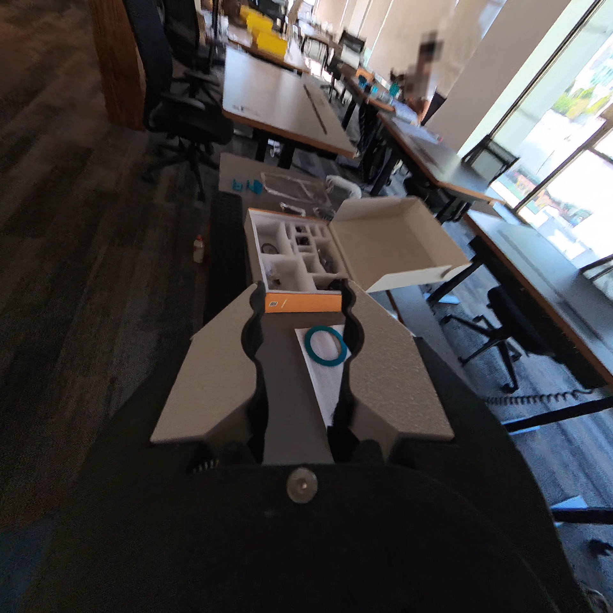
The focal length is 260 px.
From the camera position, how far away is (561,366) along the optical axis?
7.577ft

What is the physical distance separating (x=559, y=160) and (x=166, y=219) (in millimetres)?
4262

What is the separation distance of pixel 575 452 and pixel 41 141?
4186 mm

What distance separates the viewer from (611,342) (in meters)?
1.144

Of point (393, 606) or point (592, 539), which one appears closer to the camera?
point (393, 606)

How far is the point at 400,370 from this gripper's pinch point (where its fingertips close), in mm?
86

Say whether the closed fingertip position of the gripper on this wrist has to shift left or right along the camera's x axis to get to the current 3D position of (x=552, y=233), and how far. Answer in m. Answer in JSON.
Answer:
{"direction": "right", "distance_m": 2.911}

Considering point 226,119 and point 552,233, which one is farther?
point 552,233

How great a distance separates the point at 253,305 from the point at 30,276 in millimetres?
1694

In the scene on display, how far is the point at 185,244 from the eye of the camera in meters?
1.650

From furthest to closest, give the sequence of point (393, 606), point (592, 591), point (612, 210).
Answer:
point (612, 210) > point (592, 591) > point (393, 606)

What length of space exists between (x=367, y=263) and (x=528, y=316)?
1.048m

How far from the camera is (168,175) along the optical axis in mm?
1999

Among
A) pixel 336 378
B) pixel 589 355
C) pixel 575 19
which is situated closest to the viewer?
pixel 336 378

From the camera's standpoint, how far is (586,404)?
128.8 centimetres

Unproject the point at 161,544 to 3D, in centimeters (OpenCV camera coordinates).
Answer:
(-2.4, 4.0, 4.3)

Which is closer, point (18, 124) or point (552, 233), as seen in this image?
point (18, 124)

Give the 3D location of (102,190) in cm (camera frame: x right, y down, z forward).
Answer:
(-133.5, -76.0, 168.4)

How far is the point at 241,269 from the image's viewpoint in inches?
28.27

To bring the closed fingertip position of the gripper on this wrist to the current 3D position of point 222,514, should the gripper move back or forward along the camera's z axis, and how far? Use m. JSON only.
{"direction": "back", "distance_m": 0.107}

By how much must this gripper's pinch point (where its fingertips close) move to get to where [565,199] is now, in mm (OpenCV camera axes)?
(2964, -1212, 2787)

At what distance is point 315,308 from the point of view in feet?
2.394

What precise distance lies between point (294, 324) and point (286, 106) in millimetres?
1560

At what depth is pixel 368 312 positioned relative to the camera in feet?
0.350

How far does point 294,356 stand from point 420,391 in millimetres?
571

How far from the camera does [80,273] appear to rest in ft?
4.283

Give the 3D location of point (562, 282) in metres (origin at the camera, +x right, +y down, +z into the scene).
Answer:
(1.377, -0.131, 1.384)
